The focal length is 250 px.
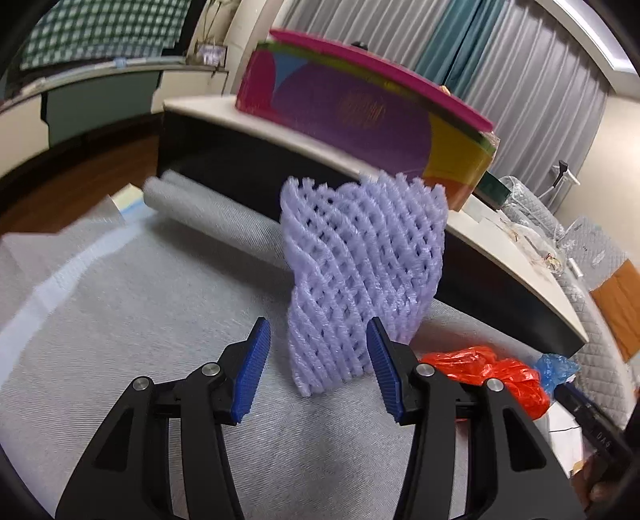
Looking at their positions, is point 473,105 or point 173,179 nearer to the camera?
point 173,179

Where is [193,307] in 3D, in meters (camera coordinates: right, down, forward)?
(-0.085, 0.031, 0.147)

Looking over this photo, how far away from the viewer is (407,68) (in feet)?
4.443

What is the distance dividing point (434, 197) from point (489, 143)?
0.306ft

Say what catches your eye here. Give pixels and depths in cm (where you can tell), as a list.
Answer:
- lilac foam fruit net [359, 260]
- crumpled red plastic bag [492, 372]: 13.2 cm
- colourful box [359, 108]: 16.6 cm
- grey mat [120, 299]: 12.3 cm

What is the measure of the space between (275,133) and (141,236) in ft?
0.454

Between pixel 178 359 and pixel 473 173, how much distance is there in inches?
10.12

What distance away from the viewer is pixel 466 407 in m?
0.061

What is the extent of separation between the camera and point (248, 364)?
8.3 centimetres

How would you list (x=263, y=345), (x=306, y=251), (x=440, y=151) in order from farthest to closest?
(x=440, y=151), (x=306, y=251), (x=263, y=345)

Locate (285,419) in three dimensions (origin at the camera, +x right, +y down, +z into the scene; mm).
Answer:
(-20, 90, 119)

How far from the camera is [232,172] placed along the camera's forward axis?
18.4 centimetres

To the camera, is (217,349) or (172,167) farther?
(172,167)

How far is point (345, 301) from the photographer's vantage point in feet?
0.427

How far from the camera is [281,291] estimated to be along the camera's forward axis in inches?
7.41

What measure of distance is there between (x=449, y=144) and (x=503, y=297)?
142 millimetres

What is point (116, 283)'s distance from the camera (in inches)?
5.05

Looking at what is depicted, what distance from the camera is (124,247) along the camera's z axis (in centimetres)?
14.9
